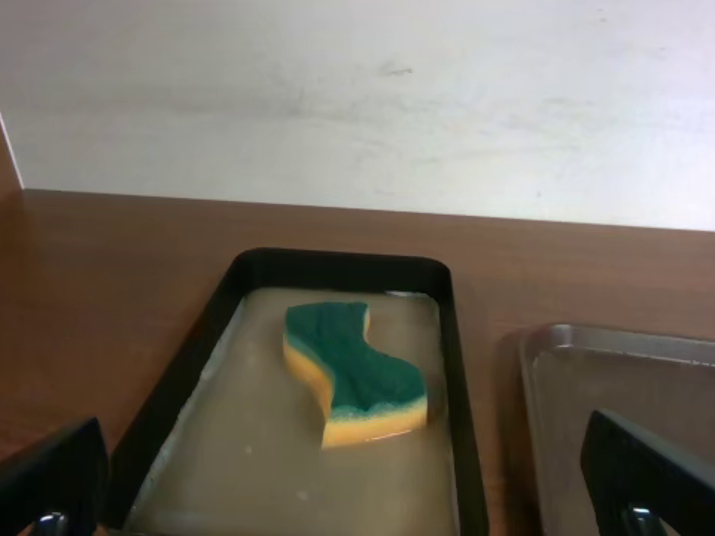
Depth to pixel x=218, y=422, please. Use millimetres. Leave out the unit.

313

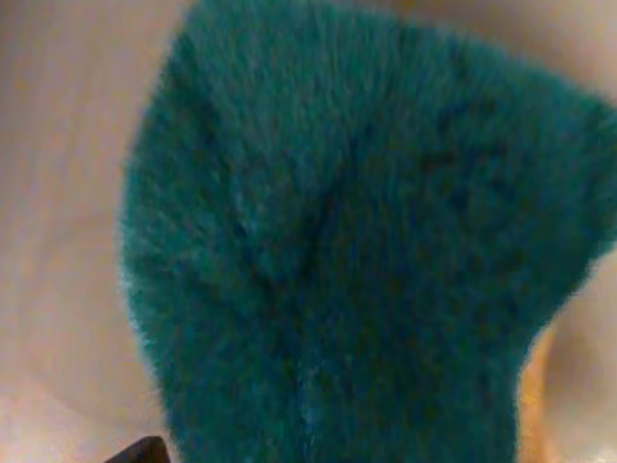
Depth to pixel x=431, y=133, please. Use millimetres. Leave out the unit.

87

